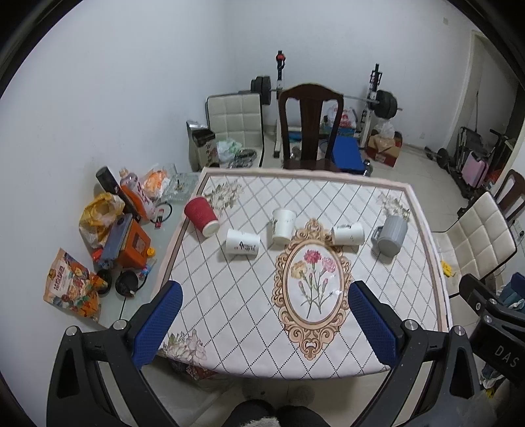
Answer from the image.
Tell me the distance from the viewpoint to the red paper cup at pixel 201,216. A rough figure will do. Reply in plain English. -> 58 cm, roughly.
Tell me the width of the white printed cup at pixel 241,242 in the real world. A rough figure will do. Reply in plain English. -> Best guess: 6 cm.
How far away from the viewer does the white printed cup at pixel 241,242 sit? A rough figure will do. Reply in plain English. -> I'd say 53 cm.
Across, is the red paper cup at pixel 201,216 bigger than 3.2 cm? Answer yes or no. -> yes
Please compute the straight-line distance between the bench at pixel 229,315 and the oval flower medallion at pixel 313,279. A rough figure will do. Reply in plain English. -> Straight line: 24 cm.
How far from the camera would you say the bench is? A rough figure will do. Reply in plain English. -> Estimated at 46 cm.
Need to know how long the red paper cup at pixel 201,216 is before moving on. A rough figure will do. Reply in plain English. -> My estimate is 13 cm.
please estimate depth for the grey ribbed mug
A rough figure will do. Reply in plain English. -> The camera is 49 cm from the grey ribbed mug.
